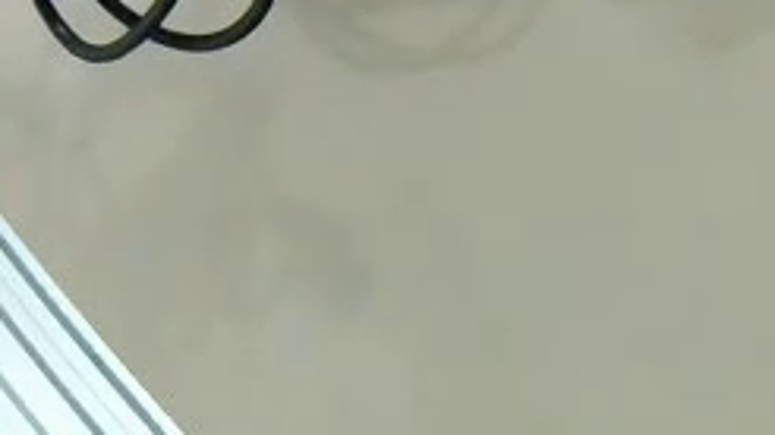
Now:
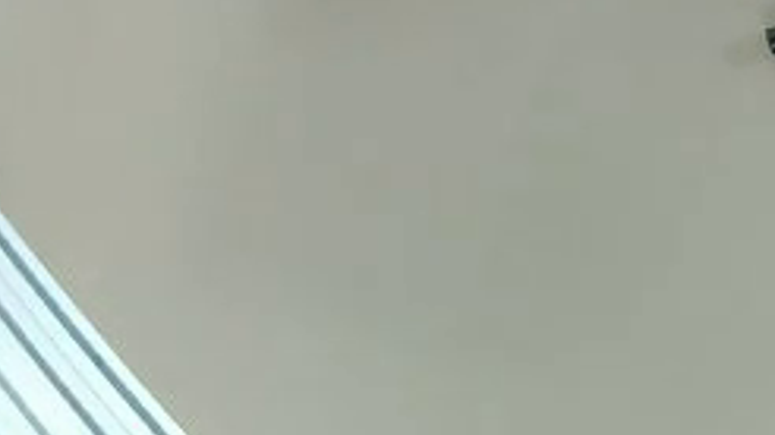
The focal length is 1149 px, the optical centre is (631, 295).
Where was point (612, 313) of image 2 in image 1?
[611, 312]
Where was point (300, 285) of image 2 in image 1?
[299, 284]
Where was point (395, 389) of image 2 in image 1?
[394, 388]
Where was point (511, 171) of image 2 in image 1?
[510, 170]
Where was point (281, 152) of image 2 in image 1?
[280, 152]
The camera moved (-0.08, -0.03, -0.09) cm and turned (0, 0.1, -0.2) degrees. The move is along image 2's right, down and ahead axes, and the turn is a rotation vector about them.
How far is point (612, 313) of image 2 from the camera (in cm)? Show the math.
Same point in image 1: (611, 312)
Lens distortion: small
With the camera's turn undone = (611, 312) rotated by (0, -0.1, 0.2) degrees = (609, 312)
Shift in x = 609 − 612 = -3 px, too small to triangulate
Depth by eye ≈ 43.4 cm
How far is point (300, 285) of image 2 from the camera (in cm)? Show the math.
Same point in image 1: (299, 284)
Lens distortion: too large to triangulate
Depth by eye ≈ 44.6 cm
